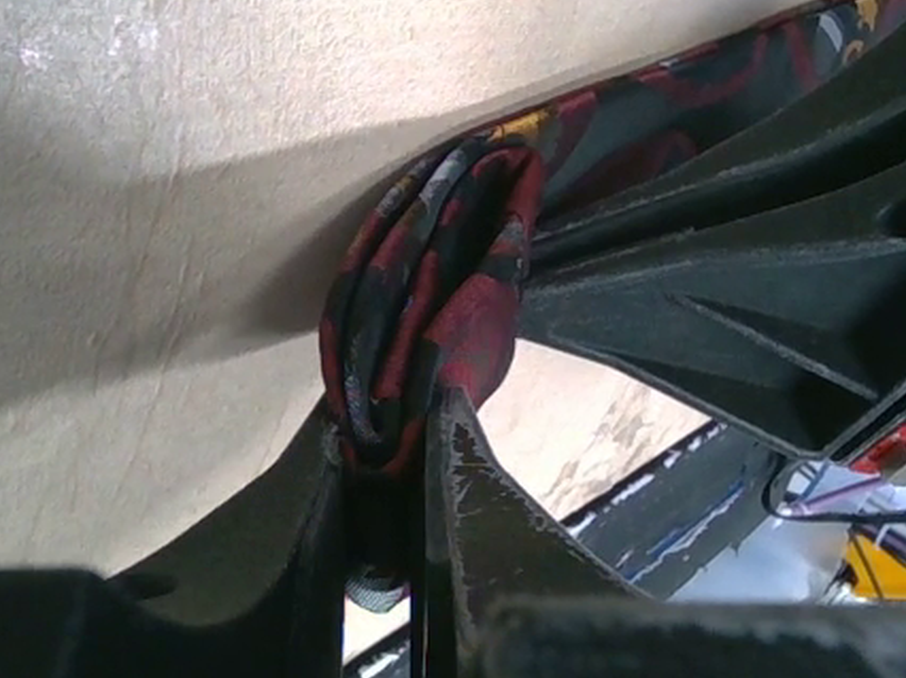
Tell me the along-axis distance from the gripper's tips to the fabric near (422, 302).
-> 0.5 inches
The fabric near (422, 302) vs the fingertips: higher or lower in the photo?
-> higher
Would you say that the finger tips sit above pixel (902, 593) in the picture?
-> yes
